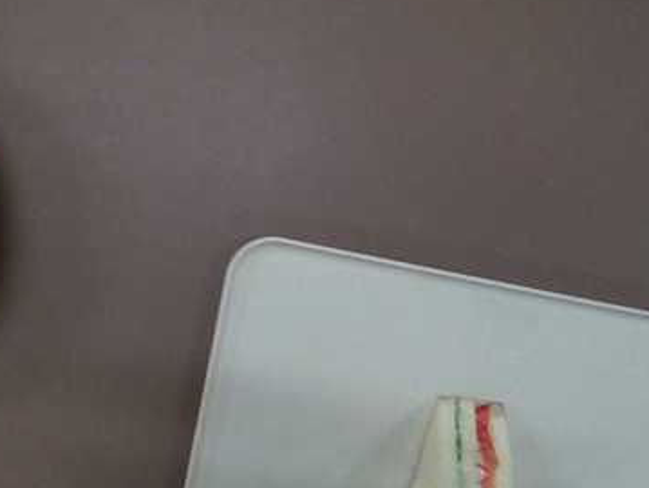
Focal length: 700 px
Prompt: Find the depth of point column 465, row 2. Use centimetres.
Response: 53.0 centimetres

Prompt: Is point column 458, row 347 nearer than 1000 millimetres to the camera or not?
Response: Yes

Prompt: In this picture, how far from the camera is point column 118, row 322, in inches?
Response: 20.0 inches

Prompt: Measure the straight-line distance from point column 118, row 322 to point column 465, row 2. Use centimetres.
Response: 34.2 centimetres

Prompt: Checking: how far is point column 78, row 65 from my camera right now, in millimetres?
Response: 502 millimetres

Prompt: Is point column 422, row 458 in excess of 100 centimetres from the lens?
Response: No

